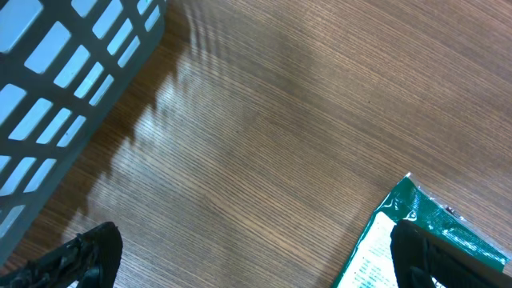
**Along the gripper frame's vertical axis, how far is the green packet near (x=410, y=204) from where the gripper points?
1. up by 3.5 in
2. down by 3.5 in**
2

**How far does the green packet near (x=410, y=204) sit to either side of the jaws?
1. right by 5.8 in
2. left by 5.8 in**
1

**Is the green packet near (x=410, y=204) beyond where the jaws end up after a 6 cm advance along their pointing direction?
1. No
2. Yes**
2

